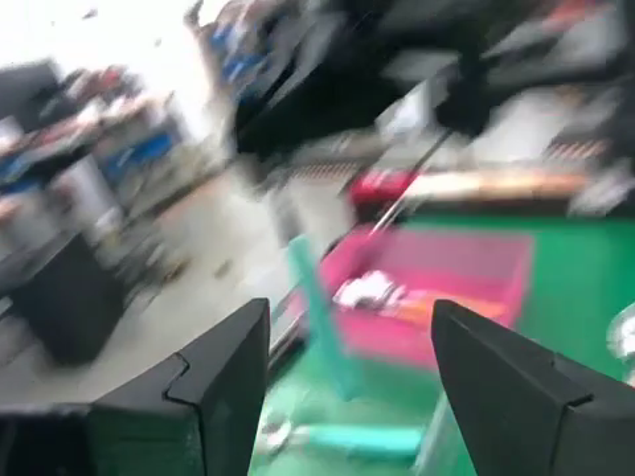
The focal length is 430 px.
Depth-wise, the spot at pixel (x=386, y=361) or the spot at pixel (x=62, y=127): which comes first?
Answer: spot at pixel (x=386, y=361)
Answer this for the image: the spot at pixel (x=417, y=356) closer to the camera than the spot at pixel (x=8, y=154)?
Answer: yep
Would the spot at pixel (x=123, y=312) be farther from the viewpoint than the spot at pixel (x=224, y=238)?
Answer: nope
